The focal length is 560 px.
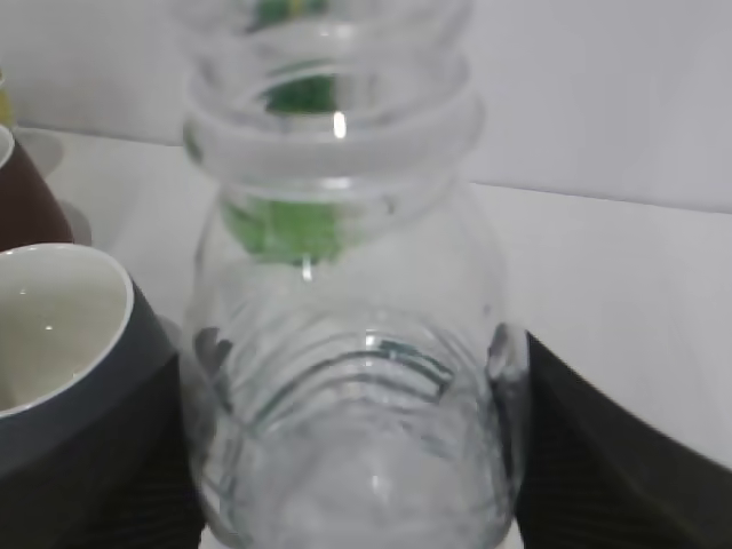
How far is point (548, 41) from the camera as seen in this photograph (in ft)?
1.028

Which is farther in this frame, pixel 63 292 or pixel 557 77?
pixel 557 77

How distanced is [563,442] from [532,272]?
9.32 inches

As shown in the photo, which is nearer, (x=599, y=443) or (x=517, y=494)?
(x=599, y=443)

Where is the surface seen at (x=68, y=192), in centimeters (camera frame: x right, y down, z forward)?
(-19.6, -4.0, 36.9)

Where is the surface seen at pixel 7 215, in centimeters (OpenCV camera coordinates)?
(-16.5, -1.7, 25.8)

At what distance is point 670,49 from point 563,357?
17.4cm

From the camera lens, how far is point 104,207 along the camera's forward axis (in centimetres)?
35.5

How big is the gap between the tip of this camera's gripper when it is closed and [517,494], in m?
0.038

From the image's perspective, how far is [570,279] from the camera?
30.8 cm

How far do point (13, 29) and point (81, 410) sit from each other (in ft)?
1.130

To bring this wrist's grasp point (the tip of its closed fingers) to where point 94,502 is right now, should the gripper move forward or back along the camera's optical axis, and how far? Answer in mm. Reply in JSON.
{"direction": "back", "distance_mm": 59}

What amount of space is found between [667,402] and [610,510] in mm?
216

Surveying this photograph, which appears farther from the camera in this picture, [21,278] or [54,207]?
[54,207]

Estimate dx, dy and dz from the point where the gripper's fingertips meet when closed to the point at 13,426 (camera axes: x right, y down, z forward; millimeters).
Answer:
(-93, 20, 29)

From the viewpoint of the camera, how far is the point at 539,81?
32.8cm

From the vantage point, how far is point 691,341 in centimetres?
28.0

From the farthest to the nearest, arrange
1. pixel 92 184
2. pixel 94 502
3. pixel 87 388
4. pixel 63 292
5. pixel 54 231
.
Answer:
pixel 92 184, pixel 54 231, pixel 63 292, pixel 87 388, pixel 94 502

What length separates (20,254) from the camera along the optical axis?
0.203 m

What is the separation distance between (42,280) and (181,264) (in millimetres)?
111

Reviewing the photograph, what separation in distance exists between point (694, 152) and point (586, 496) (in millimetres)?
321

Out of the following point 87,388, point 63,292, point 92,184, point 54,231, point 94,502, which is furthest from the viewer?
point 92,184

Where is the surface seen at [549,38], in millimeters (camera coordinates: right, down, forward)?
(100, -119, 312)

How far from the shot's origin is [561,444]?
0.084m

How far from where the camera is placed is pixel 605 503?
7.0 cm

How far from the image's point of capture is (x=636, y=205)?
357 millimetres

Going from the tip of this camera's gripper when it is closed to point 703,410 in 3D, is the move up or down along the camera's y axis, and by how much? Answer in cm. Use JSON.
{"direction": "down", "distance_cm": 4.4}
